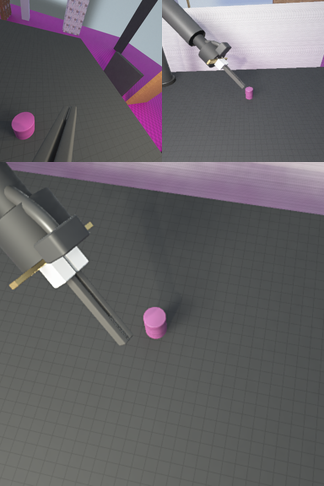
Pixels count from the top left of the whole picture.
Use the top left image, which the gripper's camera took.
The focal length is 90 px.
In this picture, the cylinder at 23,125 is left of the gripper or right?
Left

